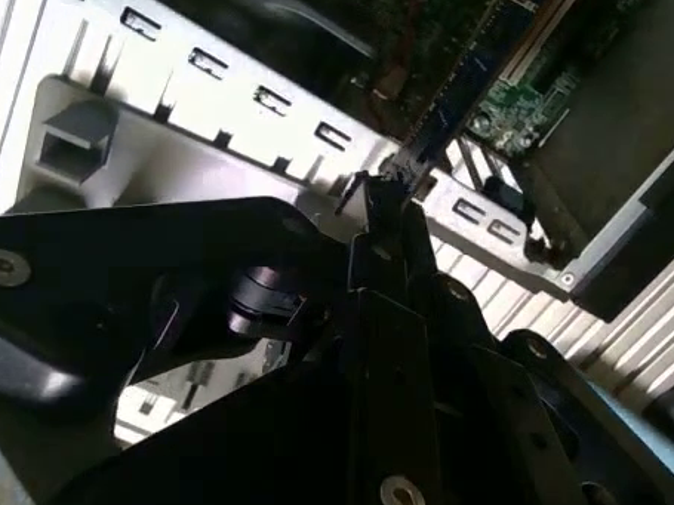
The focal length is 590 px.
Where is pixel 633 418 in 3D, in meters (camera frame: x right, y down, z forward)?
(0.225, 0.126, 0.434)

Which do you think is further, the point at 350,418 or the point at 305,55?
the point at 305,55

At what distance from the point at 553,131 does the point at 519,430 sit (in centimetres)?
29.5

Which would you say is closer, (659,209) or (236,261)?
(236,261)

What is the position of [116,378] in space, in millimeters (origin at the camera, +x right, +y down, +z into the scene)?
(-25, 14, 69)

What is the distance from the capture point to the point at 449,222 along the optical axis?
202mm

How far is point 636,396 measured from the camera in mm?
455

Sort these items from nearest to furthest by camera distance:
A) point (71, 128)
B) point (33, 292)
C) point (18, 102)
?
point (33, 292), point (71, 128), point (18, 102)

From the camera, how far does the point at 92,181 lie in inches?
15.11

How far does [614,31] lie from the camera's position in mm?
314

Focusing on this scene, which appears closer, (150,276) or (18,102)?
(150,276)

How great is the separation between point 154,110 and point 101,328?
319 mm

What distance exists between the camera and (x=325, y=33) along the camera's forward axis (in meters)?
0.194

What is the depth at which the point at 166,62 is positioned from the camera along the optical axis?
181 millimetres

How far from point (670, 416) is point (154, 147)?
43.8cm

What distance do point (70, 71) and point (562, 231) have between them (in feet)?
0.971

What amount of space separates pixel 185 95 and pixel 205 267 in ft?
0.960

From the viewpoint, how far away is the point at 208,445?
0.068 m

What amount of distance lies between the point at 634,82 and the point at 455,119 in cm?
19.1

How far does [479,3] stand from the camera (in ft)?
1.024

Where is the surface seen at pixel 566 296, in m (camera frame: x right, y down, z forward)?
(0.092, 0.018, 0.231)

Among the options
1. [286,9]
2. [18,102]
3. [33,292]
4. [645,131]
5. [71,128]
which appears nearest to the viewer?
[33,292]

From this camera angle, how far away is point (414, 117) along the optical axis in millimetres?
286
